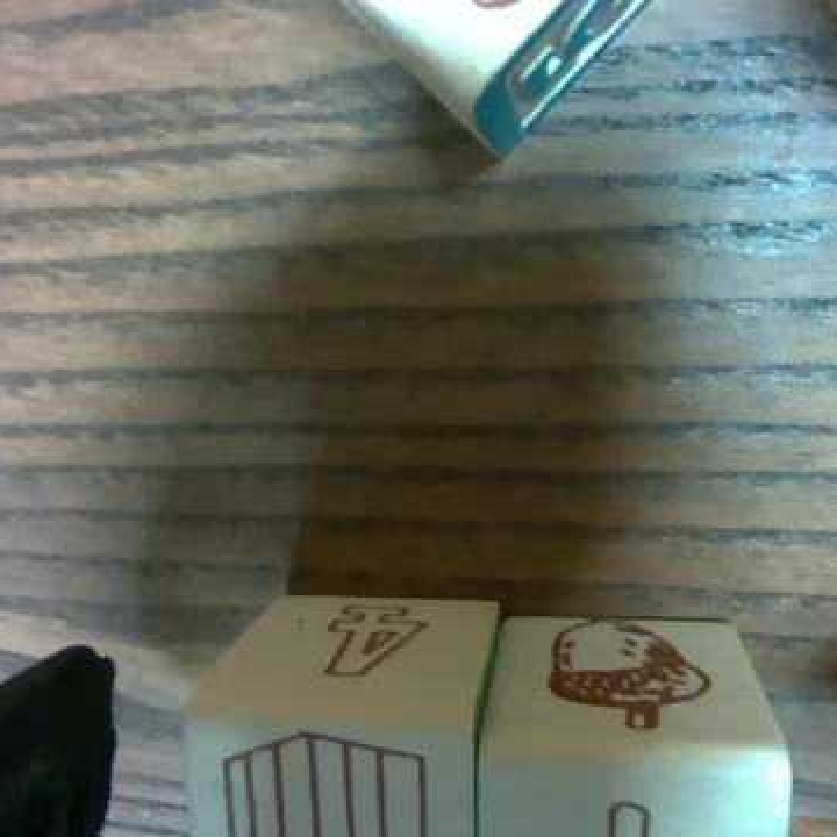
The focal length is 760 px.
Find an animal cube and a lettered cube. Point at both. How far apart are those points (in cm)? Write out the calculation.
Animal cube: at (331, 712), depth: about 7.5 cm
Lettered cube: at (496, 54), depth: about 6.2 cm
Difference in the image plane: about 6.2 cm
Depth difference = 7.5 - 6.2 = 1.3 cm
Total distance = sqrt(difference in the image plane^2 + depth difference^2) = sqrt(6.2^2 + 1.3^2) = 6.3 cm
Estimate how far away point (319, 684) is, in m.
0.079
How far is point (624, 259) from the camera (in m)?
0.093
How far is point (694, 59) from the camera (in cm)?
8.9
